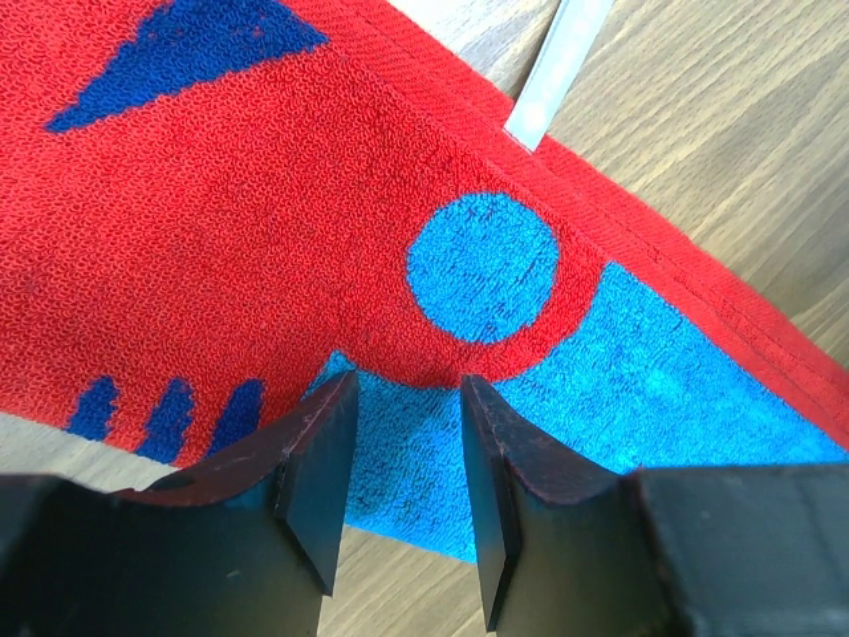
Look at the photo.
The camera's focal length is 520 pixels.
Prompt: On which side, left or right, of the fingers is the towel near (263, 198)? Tell me briefly.
Response: The towel? left.

Prompt: How much approach distance remains between the fingertips and the towel? Tell me briefly.
Response: The towel is 26 mm ahead.

